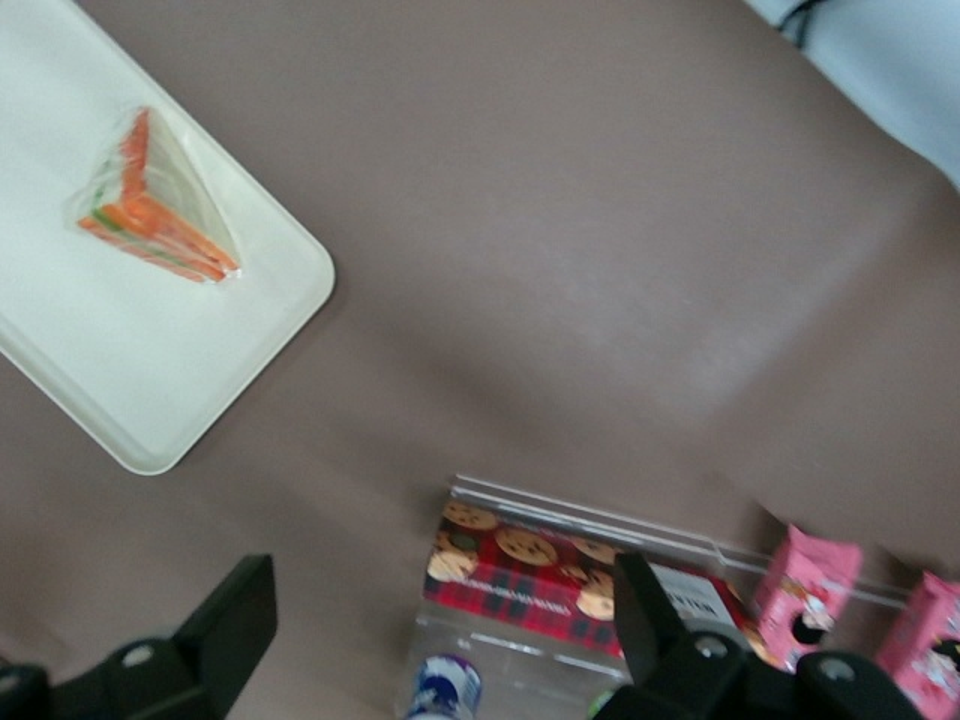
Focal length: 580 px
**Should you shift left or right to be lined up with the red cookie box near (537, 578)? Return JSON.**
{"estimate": "right"}

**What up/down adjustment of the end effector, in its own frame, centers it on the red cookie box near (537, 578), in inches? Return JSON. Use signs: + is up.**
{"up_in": -4.9}

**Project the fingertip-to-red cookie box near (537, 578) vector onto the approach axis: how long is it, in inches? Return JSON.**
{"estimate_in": 8.8}

